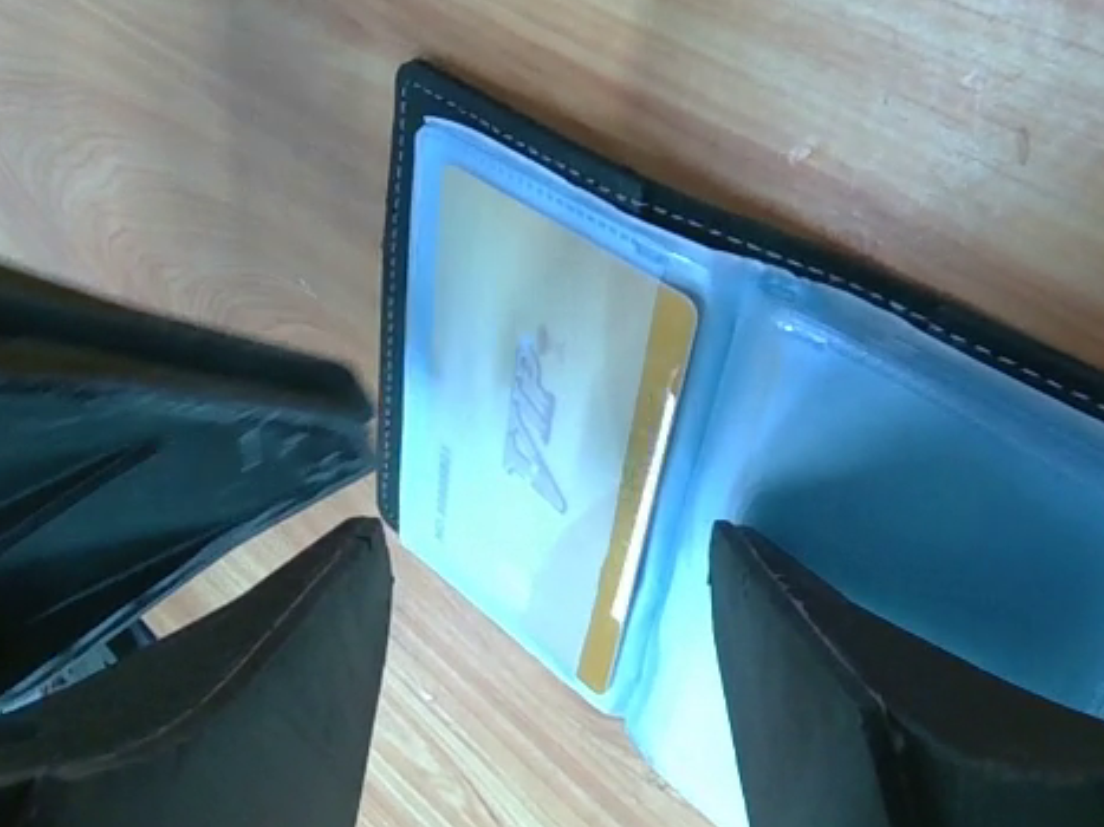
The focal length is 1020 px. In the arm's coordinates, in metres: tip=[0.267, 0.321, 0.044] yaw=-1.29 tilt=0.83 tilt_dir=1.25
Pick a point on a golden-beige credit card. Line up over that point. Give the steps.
Golden-beige credit card: pixel (561, 329)
Spot straight below the gripper: (618, 486)
Offset right in the image ≈ -0.012 m
Offset up in the image ≈ 0.024 m
Image right, in the arm's axes = (cos(yaw), sin(yaw)) = (cos(-1.29), sin(-1.29)) = (0.277, -0.961)
Image up, in the arm's axes = (-sin(yaw), cos(yaw)) = (0.961, 0.277)
Move = offset right · image right + offset up · image up = -0.012 · (0.277, -0.961) + 0.024 · (0.961, 0.277) = (0.020, 0.018) m
Goal = tip + move = (0.267, 0.321) + (0.020, 0.018) = (0.287, 0.339) m
Length of the move = √(0.020² + 0.018²) = 0.027 m
Lined up before moving (within 0.02 m)? 0.027 ≥ 0.02, so no
